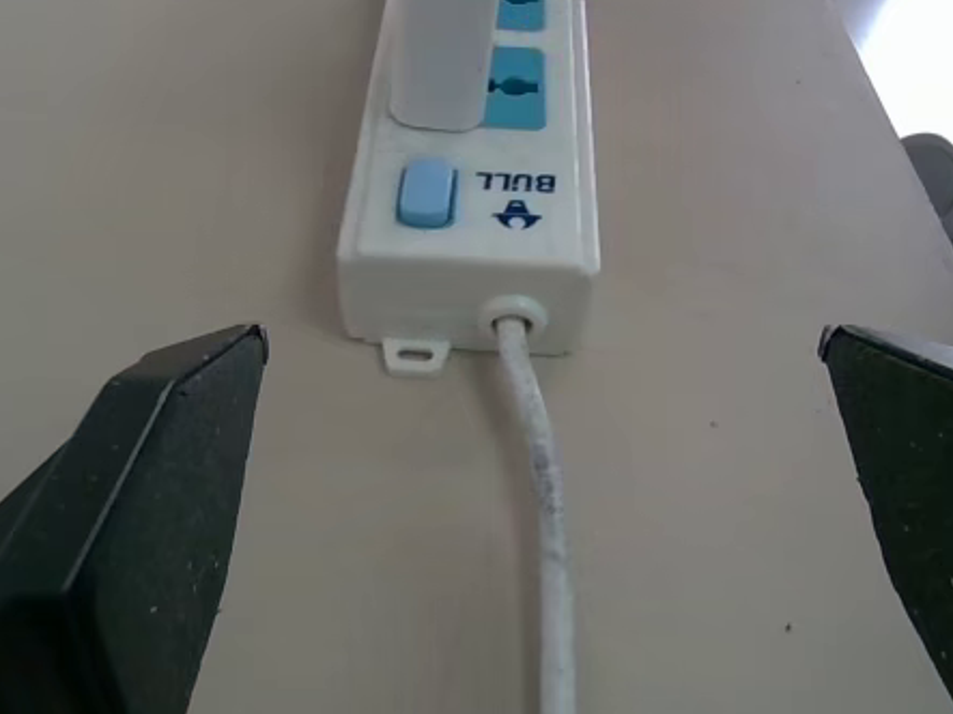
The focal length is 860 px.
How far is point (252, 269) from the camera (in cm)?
22.5
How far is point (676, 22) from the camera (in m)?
0.300
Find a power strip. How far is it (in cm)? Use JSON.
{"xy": [472, 226], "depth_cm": 18.9}
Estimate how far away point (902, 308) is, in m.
0.228
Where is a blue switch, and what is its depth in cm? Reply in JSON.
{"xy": [429, 177], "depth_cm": 19.4}
